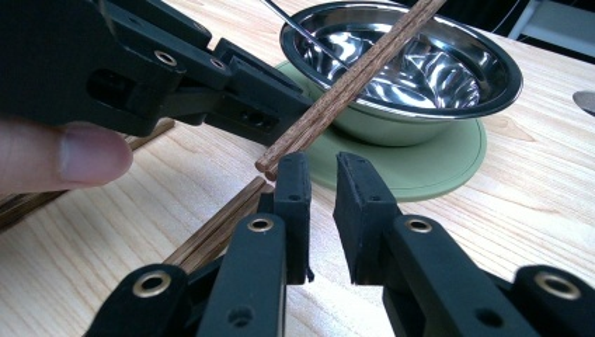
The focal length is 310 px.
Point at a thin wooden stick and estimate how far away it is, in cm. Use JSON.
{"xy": [296, 139], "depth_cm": 10.1}
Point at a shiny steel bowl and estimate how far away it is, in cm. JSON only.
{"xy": [451, 80], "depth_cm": 20.0}
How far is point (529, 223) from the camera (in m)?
0.163
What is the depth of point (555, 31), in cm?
135.5
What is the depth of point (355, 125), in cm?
17.1
